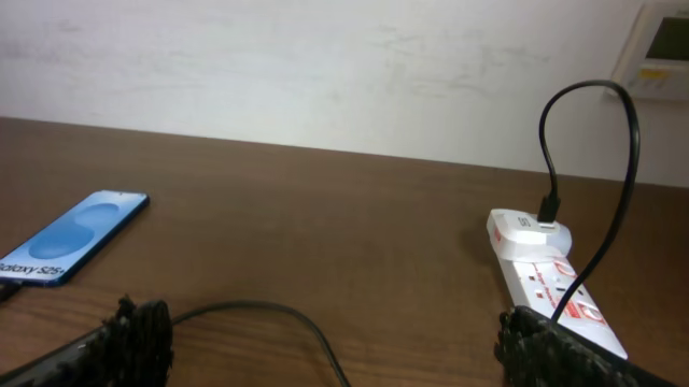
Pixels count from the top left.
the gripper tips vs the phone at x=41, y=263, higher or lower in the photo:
Lower
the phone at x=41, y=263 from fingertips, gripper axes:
Left 28.8 cm; down 12.9 cm; forward 19.8 cm
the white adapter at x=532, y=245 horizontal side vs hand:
Right
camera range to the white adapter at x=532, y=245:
33.8 cm
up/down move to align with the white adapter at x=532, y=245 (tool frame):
Down 11.7 cm
